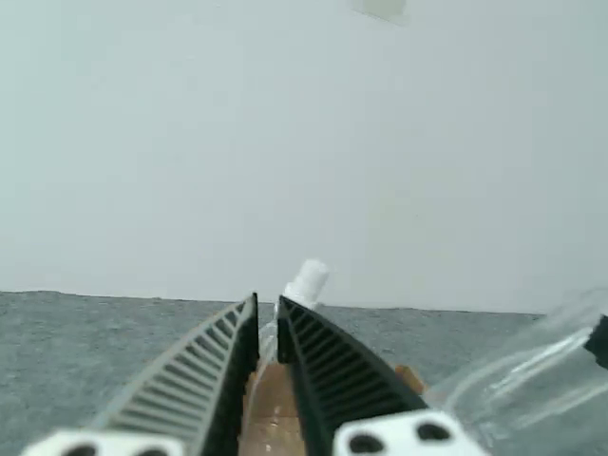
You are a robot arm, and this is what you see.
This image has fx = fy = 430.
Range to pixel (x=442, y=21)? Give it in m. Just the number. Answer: 0.465
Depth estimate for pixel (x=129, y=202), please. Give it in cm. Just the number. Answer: 44.1
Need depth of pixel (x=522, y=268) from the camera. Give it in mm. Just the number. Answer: 631
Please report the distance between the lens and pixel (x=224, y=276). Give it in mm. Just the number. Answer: 500
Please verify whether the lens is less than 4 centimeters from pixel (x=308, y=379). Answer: nope
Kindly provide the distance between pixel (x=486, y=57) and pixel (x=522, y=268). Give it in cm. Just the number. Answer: 30.9
